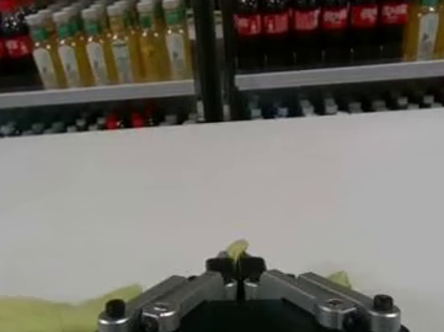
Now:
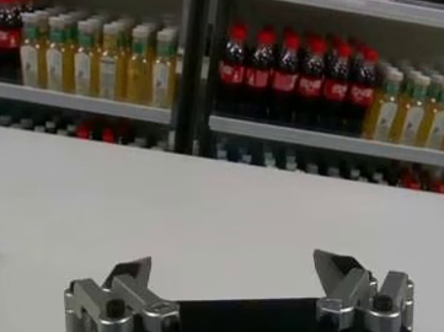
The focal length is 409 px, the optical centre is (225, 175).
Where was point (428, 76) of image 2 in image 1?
out of view
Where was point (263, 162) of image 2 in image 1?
[301, 112]
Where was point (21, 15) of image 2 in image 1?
[25, 19]
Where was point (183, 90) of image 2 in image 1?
[202, 55]
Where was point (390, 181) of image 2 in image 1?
[443, 101]
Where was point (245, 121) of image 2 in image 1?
[273, 72]
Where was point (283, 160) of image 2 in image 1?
[321, 105]
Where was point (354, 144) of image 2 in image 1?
[397, 70]
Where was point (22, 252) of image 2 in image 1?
[61, 264]
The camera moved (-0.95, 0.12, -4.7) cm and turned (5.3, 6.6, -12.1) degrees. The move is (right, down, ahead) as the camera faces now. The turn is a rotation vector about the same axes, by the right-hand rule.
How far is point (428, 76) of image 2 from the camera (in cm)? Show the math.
In image 1: out of view, so can't triangulate
Depth by eye ≈ 109.8 cm
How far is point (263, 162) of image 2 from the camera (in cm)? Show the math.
In image 1: (301, 112)
Lens distortion: small
With the camera's turn undone = (301, 112) rotated by (-5.3, -6.6, 12.1) degrees = (260, 163)
Shift in x = 260 − 263 = -3 px, too small to triangulate
Depth by eye ≈ 124.9 cm
